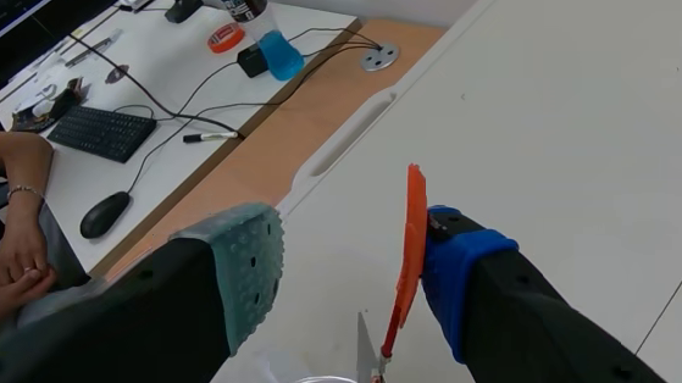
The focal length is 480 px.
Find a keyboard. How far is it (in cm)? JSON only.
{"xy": [106, 134], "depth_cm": 104.4}
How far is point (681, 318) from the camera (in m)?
0.233
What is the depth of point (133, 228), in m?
0.818
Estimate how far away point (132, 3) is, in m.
1.550
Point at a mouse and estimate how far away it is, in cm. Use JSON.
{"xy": [98, 221], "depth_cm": 83.6}
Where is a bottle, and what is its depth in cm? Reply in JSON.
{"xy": [244, 0], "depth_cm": 80.7}
